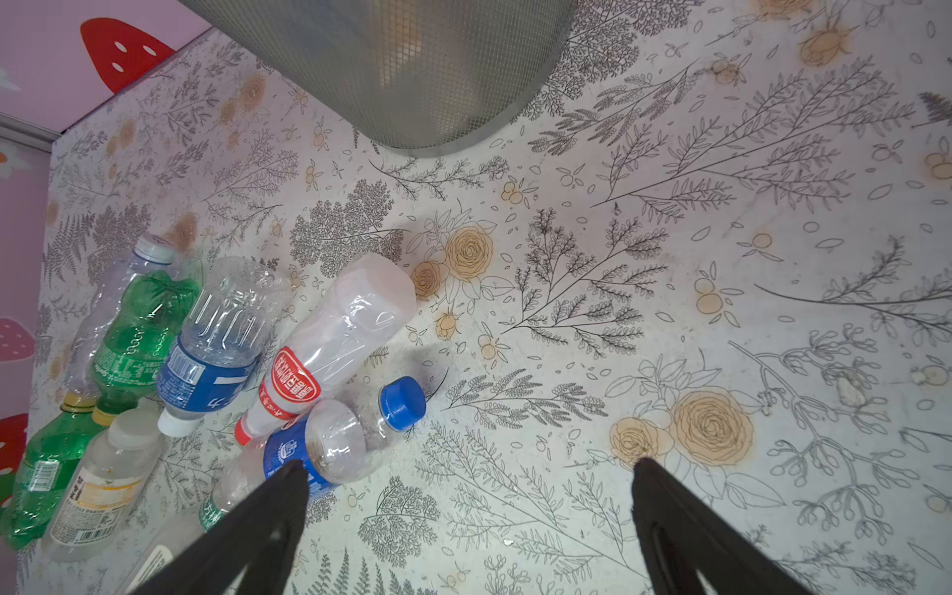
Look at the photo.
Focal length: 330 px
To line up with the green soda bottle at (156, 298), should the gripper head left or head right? Left
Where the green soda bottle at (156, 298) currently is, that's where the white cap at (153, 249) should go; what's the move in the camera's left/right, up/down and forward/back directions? Right by 3.1 centimetres, down by 4.9 centimetres, back by 3.0 centimetres
